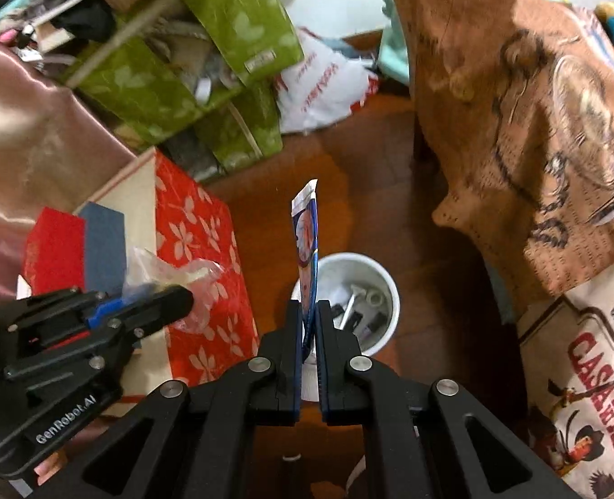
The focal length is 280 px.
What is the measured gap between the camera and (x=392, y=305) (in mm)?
439

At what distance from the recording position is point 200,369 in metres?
0.40

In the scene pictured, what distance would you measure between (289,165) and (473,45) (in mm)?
618

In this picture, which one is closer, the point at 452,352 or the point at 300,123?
the point at 452,352

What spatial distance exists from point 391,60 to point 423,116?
0.40 metres

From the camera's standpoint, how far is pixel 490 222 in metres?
0.27

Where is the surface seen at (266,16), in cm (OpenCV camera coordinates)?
(-6.7, -39.6, 34.6)

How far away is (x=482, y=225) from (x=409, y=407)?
295 mm

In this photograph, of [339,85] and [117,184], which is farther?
[339,85]

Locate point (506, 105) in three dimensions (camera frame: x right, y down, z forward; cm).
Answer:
(20.0, -14.0, 19.5)

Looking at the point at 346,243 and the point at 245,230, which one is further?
the point at 245,230

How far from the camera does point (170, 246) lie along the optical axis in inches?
17.76

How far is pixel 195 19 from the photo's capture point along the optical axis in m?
0.32

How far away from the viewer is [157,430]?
4.9 centimetres

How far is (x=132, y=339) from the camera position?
104 millimetres

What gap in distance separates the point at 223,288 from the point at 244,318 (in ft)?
0.31

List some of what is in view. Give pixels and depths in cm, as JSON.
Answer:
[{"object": "red flowered box", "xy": [192, 212], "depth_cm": 55.7}]

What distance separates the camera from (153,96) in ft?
1.37
